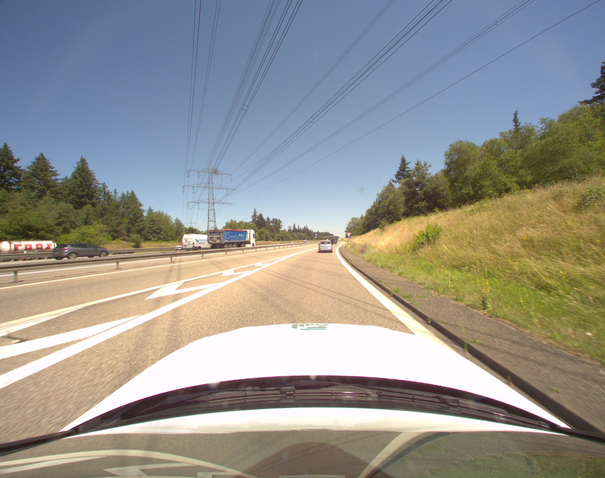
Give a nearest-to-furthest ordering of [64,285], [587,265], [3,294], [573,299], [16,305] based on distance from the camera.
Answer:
1. [573,299]
2. [587,265]
3. [16,305]
4. [3,294]
5. [64,285]

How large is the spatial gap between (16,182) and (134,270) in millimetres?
105891

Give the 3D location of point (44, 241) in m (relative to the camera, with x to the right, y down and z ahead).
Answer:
(-52.70, 0.71, 45.44)

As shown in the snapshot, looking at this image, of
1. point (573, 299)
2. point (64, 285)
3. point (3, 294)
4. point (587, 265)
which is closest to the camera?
point (573, 299)

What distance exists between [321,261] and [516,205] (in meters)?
10.9

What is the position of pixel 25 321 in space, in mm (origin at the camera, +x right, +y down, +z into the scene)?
(-5356, 1568, 4307)

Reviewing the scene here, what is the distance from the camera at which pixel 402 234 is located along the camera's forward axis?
19.0 m

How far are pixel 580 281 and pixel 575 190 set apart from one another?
6.04 m

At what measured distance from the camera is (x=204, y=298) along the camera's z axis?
229 inches

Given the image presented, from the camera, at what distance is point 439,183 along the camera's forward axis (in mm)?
36023

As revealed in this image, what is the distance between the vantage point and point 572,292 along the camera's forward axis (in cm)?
406

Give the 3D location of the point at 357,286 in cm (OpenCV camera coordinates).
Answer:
(166, 157, 746)

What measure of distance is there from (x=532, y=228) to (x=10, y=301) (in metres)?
15.1

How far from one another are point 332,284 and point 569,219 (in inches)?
283

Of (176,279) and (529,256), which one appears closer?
(529,256)

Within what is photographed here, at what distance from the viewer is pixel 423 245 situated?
12.8 metres

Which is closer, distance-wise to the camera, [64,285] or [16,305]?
[16,305]

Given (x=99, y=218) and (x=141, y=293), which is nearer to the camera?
(x=141, y=293)

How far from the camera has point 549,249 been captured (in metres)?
6.12

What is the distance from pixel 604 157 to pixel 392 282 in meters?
29.9

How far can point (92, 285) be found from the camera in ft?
26.5

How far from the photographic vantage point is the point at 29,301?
5869mm

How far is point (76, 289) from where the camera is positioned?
7.24 metres
